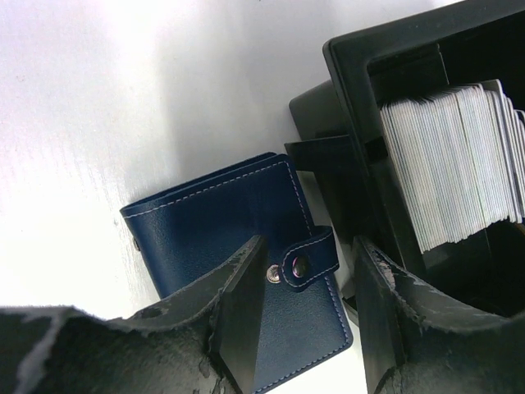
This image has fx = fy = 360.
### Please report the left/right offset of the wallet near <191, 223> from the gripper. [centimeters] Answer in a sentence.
The left-right offset of the wallet near <191, 223> with respect to the end effector is 5.0 centimeters to the left.

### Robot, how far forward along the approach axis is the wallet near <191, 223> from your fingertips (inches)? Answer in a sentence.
Moving straight along its axis, the tool tip reaches the level of the wallet near <191, 223> after 0.3 inches.

